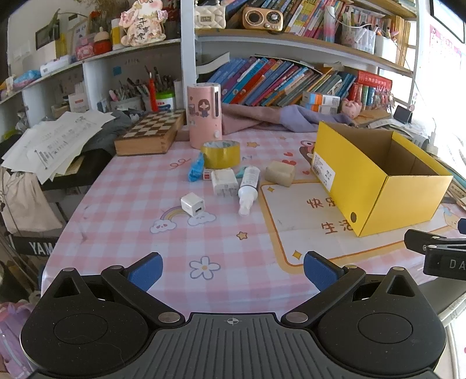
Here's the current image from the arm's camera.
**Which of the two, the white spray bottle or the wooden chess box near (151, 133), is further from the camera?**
The wooden chess box.

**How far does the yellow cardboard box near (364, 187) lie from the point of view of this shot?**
295 millimeters.

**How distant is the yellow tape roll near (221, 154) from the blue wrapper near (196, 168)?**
60 millimeters.

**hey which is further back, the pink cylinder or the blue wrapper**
The pink cylinder.

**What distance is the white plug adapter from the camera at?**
393 millimeters.

